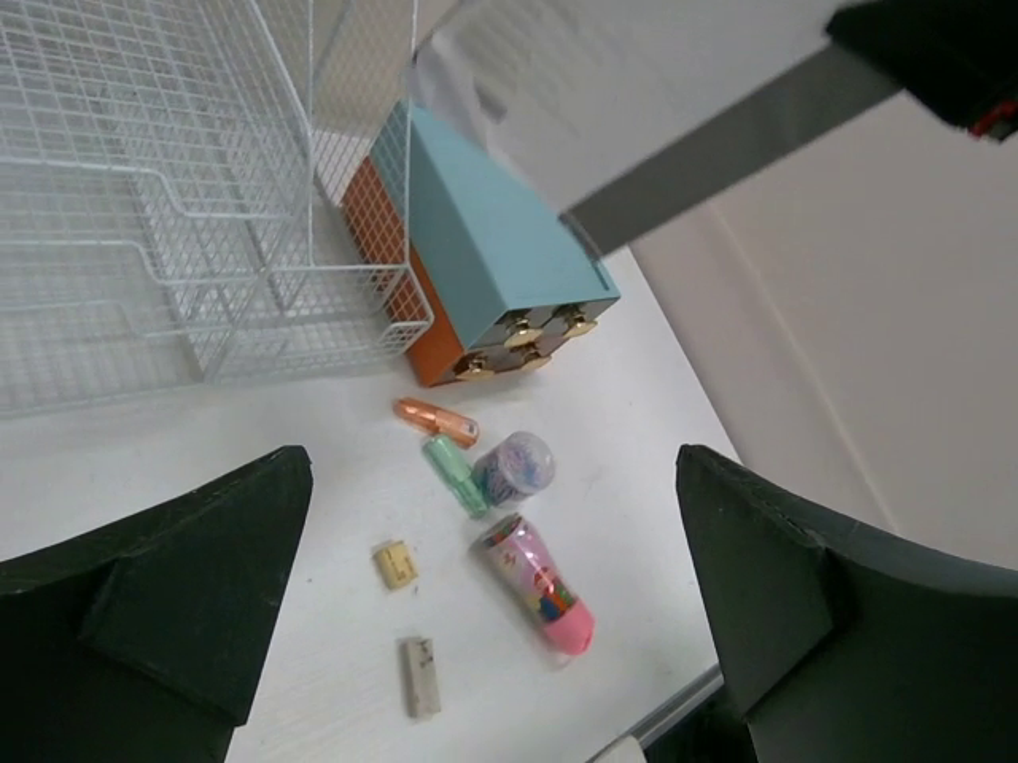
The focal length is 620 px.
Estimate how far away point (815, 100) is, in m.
0.317
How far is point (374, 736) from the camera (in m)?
0.438
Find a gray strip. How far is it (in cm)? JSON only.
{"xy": [821, 94], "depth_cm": 31.5}
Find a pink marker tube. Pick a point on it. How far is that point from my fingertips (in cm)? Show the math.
Where the fingertips would meet: pixel (488, 458), depth ≈ 14.9 cm
Pink marker tube: pixel (514, 547), depth ≈ 54.8 cm
Forward = object depth − fingertip depth = 54.8 − 14.9 = 39.9 cm
Right of the fingertips ≈ 0.7 cm
Down from the fingertips ≈ 12.2 cm
Distance = √(forward² + right² + down²) = √(39.9² + 0.7² + 12.2²) = 41.7 cm
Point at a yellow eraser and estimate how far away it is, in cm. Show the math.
Position in the image: (393, 560)
Opposite edges: (387, 545), (405, 585)
Span in the image = √((405 − 387)² + (585 − 545)²) = 44 px
Physical span ≈ 3.5 cm
Depth = focal length × physical span / span in the image = 620 × 3.5 / 44 = 49.3 cm
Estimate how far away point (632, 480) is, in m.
0.732
